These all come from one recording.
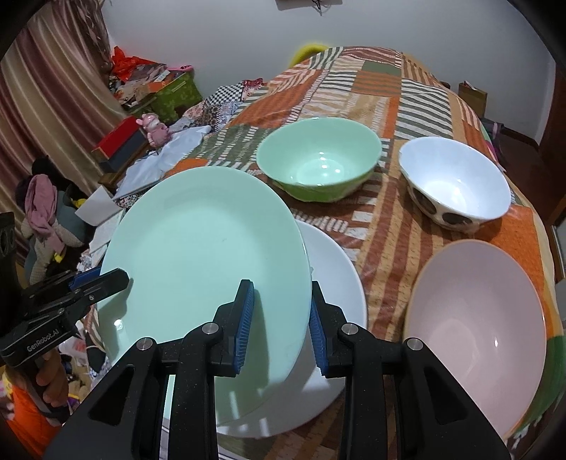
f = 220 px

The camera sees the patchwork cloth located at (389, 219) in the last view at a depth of 19.2 cm.
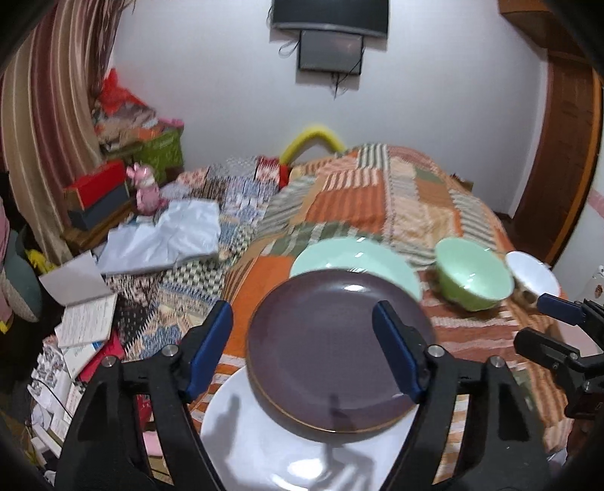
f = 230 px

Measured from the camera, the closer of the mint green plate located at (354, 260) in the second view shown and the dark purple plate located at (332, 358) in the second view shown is the dark purple plate.
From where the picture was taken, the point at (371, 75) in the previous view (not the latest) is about 40.1 cm away.
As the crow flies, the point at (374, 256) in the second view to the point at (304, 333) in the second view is 19.2 cm.
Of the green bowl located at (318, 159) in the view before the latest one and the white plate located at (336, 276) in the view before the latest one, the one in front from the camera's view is the white plate.
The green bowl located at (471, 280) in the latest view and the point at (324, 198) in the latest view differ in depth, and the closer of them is the green bowl located at (471, 280) in the latest view.
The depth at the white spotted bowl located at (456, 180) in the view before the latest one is 20.2 cm.
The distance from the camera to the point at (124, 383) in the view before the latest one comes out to 4.6 cm.
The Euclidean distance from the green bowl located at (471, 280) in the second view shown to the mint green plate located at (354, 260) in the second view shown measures 20.7 cm.
